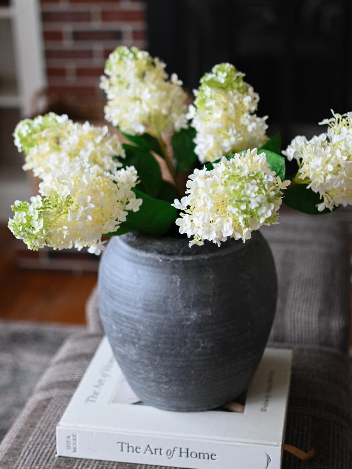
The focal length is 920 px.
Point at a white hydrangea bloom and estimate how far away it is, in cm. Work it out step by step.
Position in the image: (76, 209)
Edges: (12, 232), (136, 184)
Apparent span = sqrt((136 - 12)**2 + (232 - 184)**2) = 133 px
Actual span ~ 15.1 cm
Distance from the camera = focal length * actual span / apparent span = 920 * 15.1 / 133 = 104.5 cm
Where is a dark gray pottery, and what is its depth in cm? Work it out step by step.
Position in the image: (187, 315)
Edges: (109, 242), (252, 376)
Apparent span = sqrt((252 - 109)**2 + (376 - 242)**2) = 196 px
Actual span ~ 24.8 cm
Distance from the camera = focal length * actual span / apparent span = 920 * 24.8 / 196 = 116.4 cm
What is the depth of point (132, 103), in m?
1.216
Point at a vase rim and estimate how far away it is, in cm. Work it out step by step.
Position in the image: (179, 247)
Edges: (111, 241), (262, 236)
Apparent span = sqrt((262 - 111)**2 + (241 - 236)**2) = 151 px
Actual span ~ 19.0 cm
Distance from the camera = focal length * actual span / apparent span = 920 * 19.0 / 151 = 115.8 cm
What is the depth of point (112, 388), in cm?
129.6
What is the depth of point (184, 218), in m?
1.023
